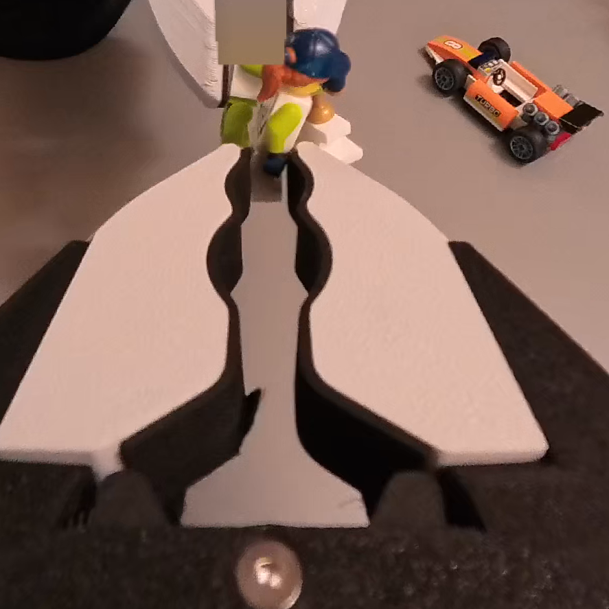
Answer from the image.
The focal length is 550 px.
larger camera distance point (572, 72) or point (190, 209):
point (572, 72)
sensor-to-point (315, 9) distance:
13.4 centimeters
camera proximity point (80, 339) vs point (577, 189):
point (80, 339)
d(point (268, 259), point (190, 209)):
17.0 centimeters
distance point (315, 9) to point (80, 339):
10.6 centimeters
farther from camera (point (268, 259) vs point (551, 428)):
point (268, 259)
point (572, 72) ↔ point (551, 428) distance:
37.8 centimeters
